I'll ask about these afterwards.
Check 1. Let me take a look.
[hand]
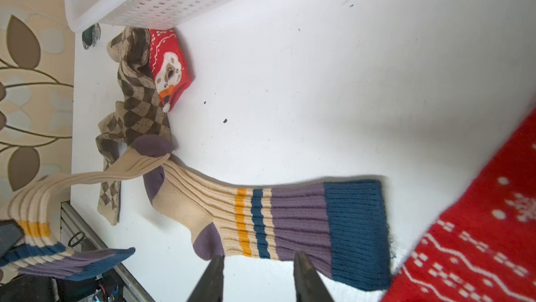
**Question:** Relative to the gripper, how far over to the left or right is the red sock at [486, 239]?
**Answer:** Probably 13.3 cm to the right.

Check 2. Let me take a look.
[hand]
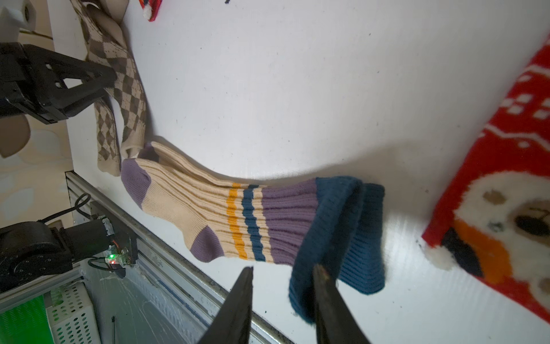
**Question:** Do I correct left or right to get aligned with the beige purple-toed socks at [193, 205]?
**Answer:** Left for the beige purple-toed socks at [193, 205].

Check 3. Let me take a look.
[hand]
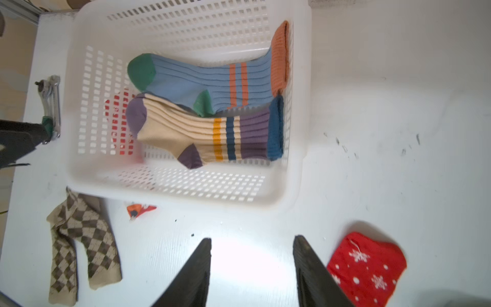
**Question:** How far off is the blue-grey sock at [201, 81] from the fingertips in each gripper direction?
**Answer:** 7.8 cm to the left, 5.7 cm up and 24.8 cm forward in the hand's frame.

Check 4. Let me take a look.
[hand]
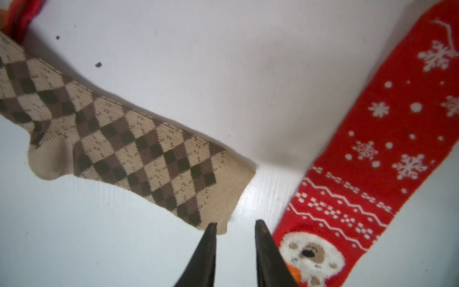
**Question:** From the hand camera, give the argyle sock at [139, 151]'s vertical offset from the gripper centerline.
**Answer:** 1.2 cm up.

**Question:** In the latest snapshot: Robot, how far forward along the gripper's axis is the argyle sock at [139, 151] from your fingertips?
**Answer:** 7.0 cm more.

